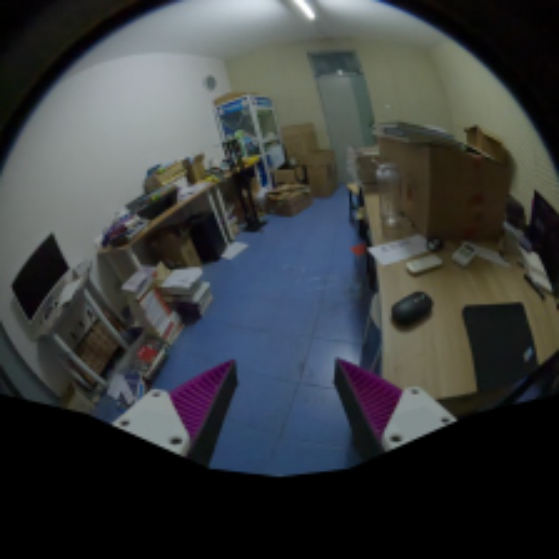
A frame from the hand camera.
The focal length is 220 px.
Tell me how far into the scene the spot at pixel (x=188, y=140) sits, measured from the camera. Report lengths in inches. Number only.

88.9

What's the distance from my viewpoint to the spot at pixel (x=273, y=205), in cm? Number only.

281.5

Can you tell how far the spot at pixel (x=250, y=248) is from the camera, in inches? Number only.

89.9

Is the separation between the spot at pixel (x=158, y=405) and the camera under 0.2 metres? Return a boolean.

True

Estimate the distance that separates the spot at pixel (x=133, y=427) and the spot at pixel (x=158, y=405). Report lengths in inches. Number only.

0.9

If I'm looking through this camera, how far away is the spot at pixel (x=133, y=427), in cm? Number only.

6.1

